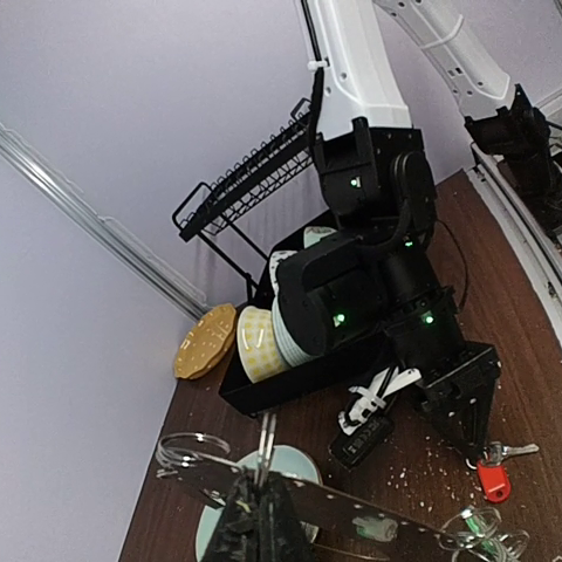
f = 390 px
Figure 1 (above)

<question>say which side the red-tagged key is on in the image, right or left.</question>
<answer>right</answer>
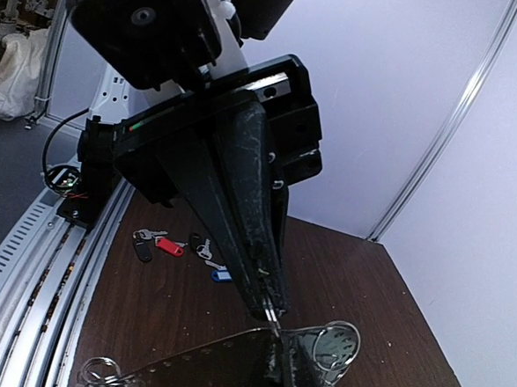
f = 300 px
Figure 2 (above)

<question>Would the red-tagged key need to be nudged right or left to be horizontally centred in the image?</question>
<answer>right</answer>
